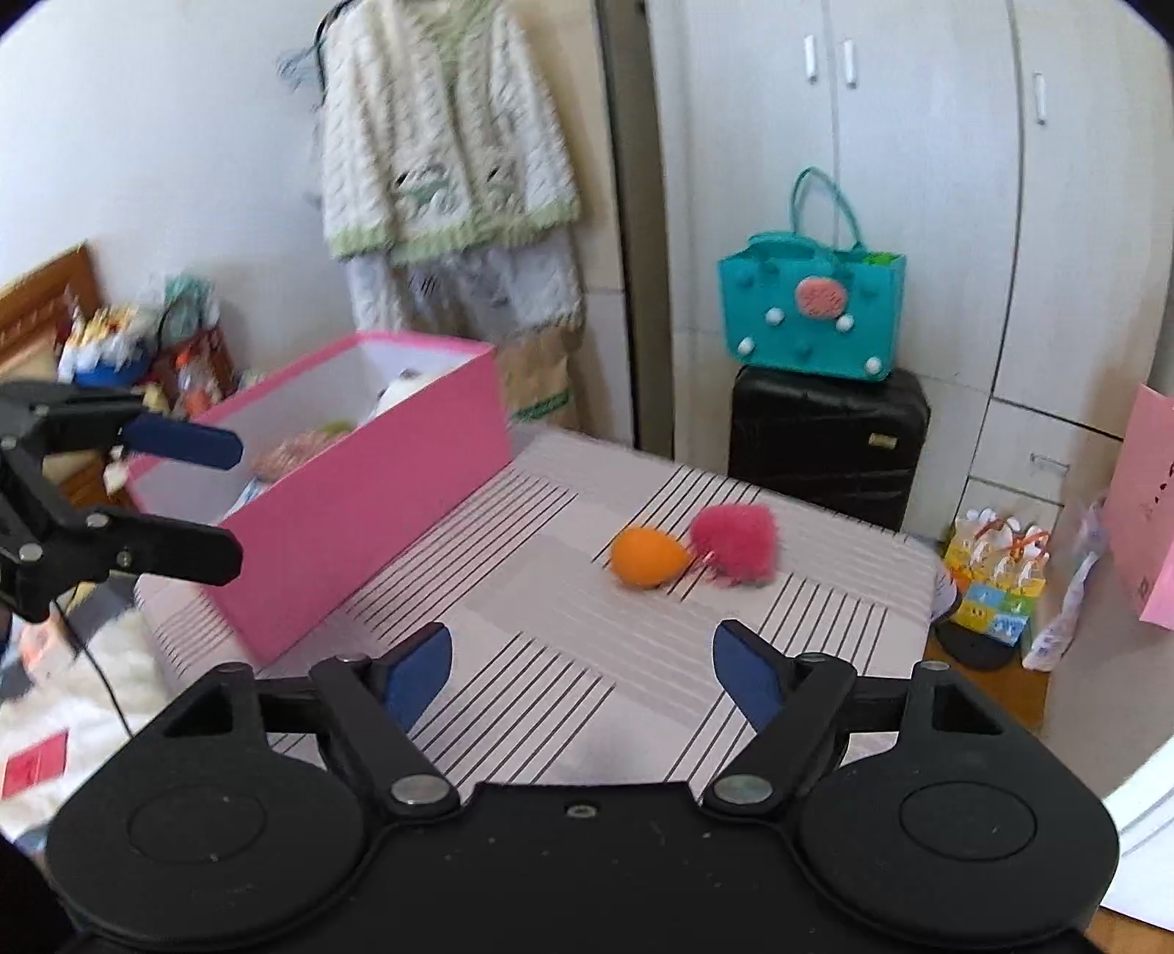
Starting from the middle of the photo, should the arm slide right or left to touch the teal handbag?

Right.

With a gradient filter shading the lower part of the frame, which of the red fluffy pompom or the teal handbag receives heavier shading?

The red fluffy pompom.

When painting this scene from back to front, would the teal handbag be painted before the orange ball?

Yes.

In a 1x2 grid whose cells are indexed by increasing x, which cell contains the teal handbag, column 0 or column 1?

Column 1.

